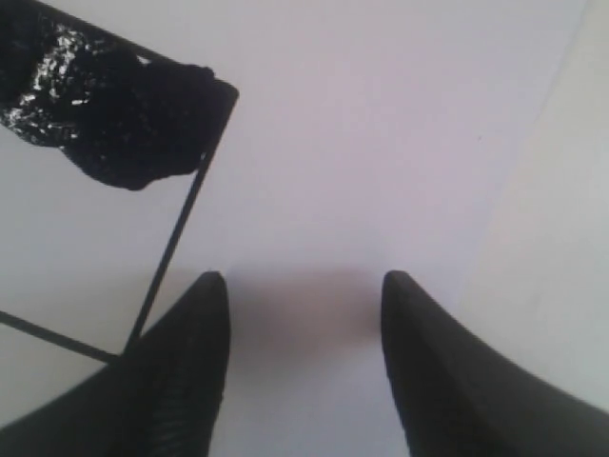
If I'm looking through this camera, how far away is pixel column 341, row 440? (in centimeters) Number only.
13.5
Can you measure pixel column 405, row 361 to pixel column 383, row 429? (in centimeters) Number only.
4.8
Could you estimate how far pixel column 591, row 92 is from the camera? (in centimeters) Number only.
14.2
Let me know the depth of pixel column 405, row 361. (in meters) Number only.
0.099
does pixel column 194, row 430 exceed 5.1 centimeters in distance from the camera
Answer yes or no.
yes
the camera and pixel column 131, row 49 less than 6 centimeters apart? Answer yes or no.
no
